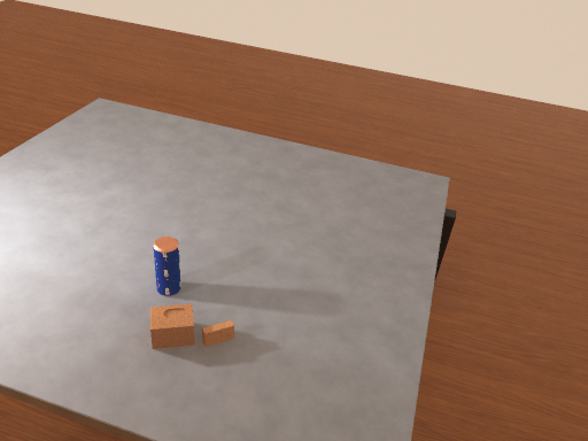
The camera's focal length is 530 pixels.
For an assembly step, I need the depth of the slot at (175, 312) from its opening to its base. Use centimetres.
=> around 0.4 cm
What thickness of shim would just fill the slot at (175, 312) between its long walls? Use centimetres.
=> around 2.5 cm
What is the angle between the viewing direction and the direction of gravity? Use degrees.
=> around 54°
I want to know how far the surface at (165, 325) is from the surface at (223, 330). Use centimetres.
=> around 11.4 cm
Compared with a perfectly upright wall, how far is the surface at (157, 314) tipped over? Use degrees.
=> around 89°
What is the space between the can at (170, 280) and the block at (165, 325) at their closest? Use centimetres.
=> around 8.2 cm
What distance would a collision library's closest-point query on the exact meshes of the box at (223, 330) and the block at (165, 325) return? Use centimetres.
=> around 1.6 cm
